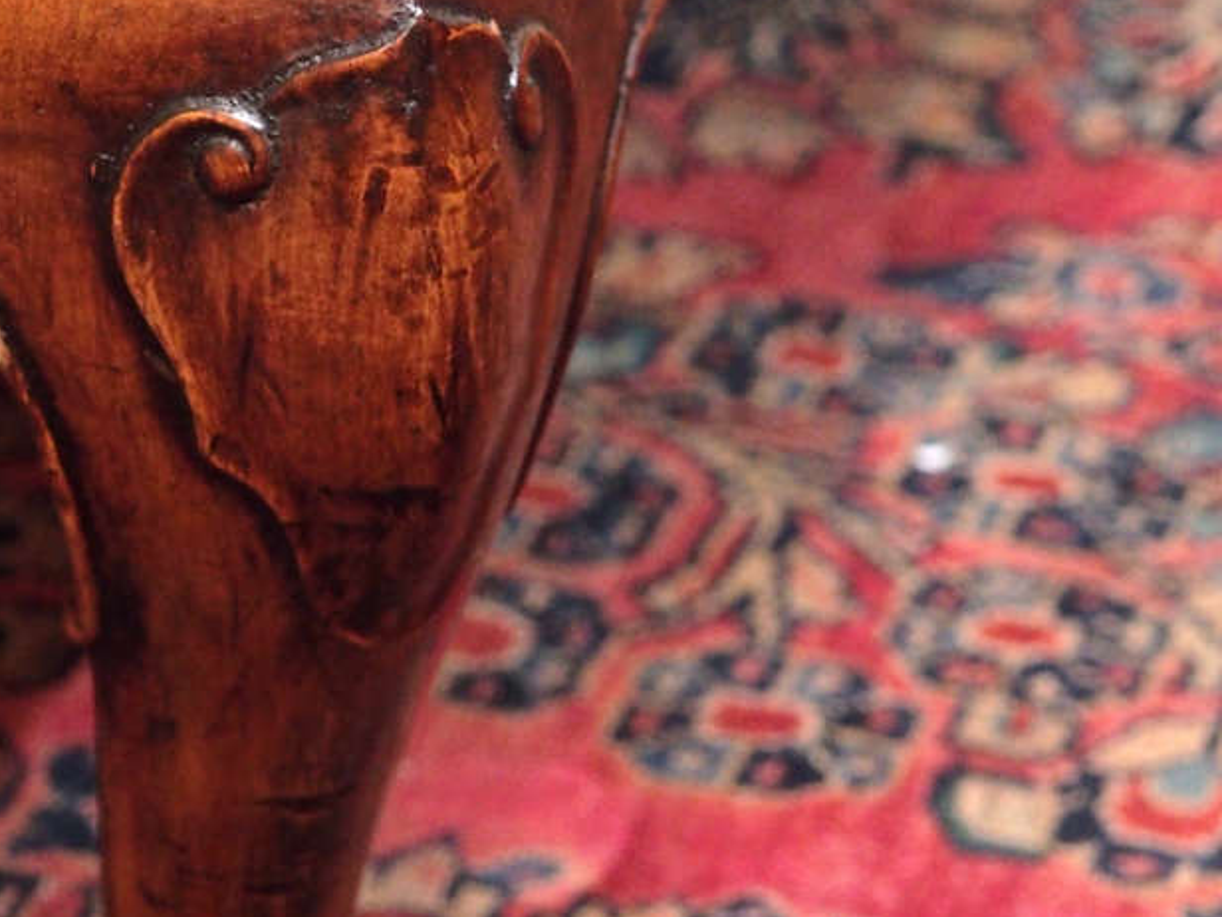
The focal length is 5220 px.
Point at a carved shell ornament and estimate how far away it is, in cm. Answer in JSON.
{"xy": [362, 294], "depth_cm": 88.6}
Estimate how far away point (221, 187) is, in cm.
88.2
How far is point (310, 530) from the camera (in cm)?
91.8
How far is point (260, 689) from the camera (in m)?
0.95
